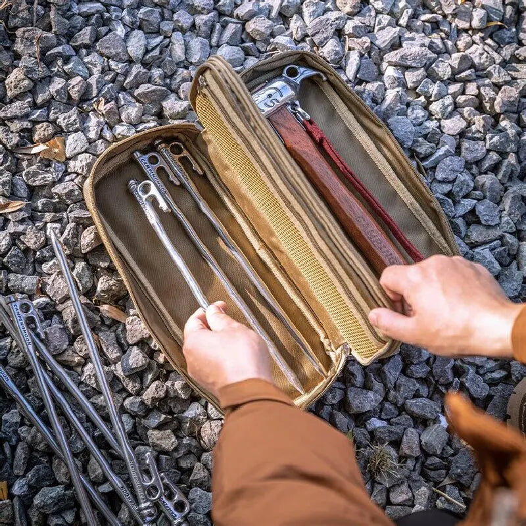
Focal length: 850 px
Query: Width of the open tool bag please. (Unit: centimeters) A rough figure will do. Number only.
Result: 36
Query: Length of the stainless steel stake @ (110, 402) (longest side) in centimeters? A rough figure will do. Number only.
Result: 31
Query: how far away is the open tool bag @ (268, 217) from the stainless steel stake @ (110, 402)
(Unit: centimeters) A rough figure will do. Number only.
Result: 25
Query: Distance of the open tool bag from the lens in centimeters? A rough figure will do. Number only.
Result: 86
